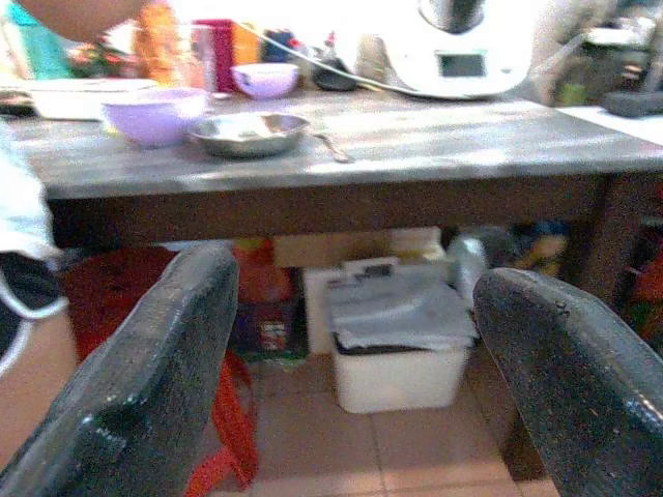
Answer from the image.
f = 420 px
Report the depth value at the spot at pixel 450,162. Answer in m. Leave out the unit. 0.492
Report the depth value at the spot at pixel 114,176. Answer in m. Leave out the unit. 0.475
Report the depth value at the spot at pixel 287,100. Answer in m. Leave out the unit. 0.888
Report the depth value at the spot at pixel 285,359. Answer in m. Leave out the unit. 1.217
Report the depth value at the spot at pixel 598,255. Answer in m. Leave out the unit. 0.594
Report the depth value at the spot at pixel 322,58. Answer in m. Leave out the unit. 1.005
